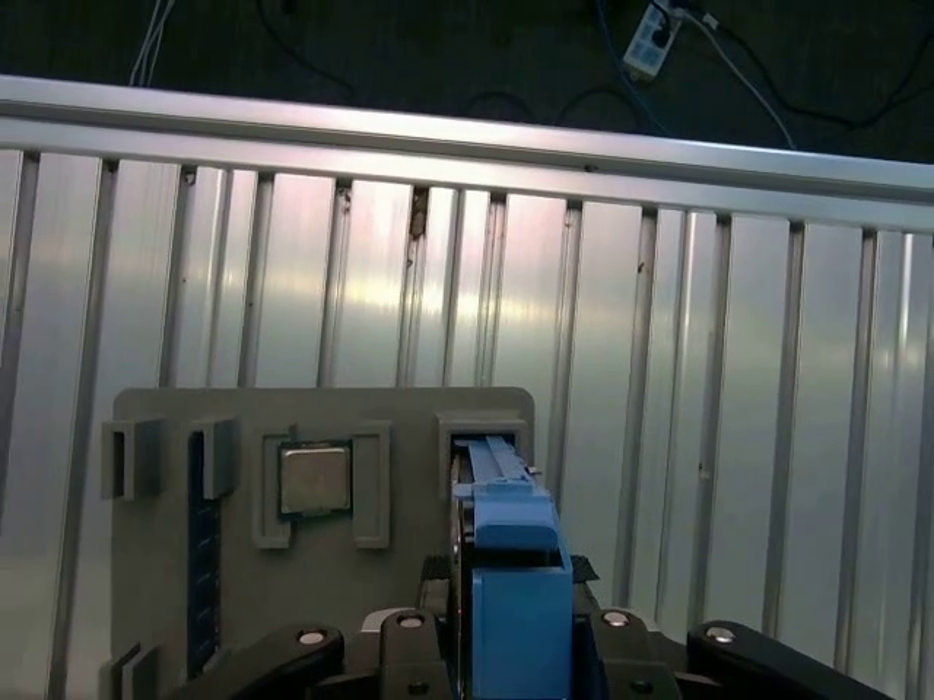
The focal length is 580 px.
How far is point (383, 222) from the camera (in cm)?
29.9
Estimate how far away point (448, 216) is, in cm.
30.0
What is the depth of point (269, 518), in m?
0.275
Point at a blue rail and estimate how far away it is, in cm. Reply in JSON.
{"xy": [511, 563], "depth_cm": 13.1}
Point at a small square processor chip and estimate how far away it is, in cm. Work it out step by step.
Location: (314, 479)
Edge pixels: (280, 479), (349, 479)
Size in pixels = 349 − 280 = 69 px
Real size ≈ 3.2 cm
Depth = focal length × real size ÷ size in pixels = 580 × 3.2 ÷ 69 = 26.9 cm
